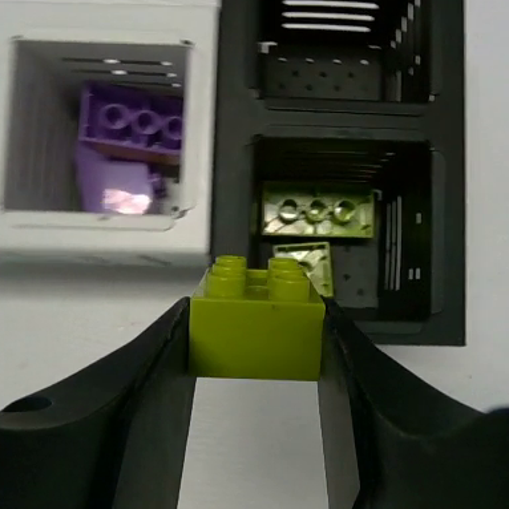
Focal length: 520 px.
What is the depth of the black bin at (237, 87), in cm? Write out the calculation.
Real size ≈ 10.5 cm
Opposite edges: (214, 136), (464, 136)
Size in the image = 464 - 214 = 250 px
Depth = focal length · real size / size in the image = 520 · 10.5 / 250 = 21.8 cm
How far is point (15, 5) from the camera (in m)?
0.22
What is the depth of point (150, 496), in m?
0.09
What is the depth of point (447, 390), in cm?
34.2
